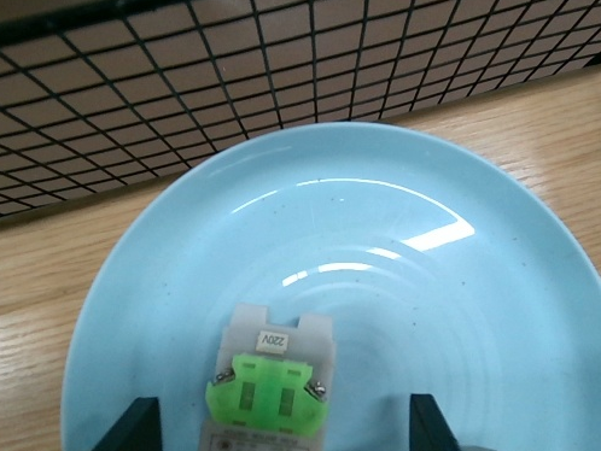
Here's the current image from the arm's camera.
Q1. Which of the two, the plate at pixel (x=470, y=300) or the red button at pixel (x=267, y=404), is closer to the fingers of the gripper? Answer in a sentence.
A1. For the plate at pixel (x=470, y=300) versus the red button at pixel (x=267, y=404), the item nearer the tool tip is the red button.

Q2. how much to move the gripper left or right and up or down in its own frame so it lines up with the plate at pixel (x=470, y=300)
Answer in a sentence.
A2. To line the gripper up with the plate at pixel (x=470, y=300) in its own frame, it should move 6.7 cm to the right and 3.6 cm up.

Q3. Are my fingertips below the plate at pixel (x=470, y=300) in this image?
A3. Yes.

